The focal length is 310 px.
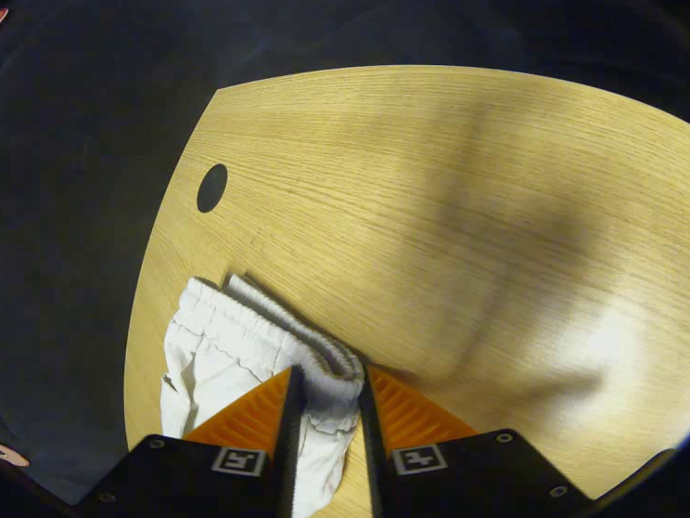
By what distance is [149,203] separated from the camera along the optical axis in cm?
34.9

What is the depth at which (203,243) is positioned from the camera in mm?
264

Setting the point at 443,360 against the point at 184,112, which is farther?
the point at 184,112

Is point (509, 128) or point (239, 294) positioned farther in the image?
point (239, 294)

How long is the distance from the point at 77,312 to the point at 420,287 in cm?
47.1

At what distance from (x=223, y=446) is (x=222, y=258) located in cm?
19.4

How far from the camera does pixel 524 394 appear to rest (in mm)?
102

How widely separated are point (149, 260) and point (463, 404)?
40.8 centimetres

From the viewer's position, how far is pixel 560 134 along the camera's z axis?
0.108 metres

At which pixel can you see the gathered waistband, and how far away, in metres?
(285,339), 0.153 metres

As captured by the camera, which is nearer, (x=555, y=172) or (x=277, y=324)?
(x=555, y=172)

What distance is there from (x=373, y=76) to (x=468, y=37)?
33.1 cm

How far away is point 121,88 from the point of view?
0.764 feet

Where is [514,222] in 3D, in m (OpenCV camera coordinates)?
(0.078, -0.018, 0.120)

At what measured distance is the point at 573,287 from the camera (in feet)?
0.328

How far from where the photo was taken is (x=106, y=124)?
0.243 m

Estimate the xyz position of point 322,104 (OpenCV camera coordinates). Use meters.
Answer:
(-0.016, -0.140, 0.207)

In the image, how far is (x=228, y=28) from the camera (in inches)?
10.34
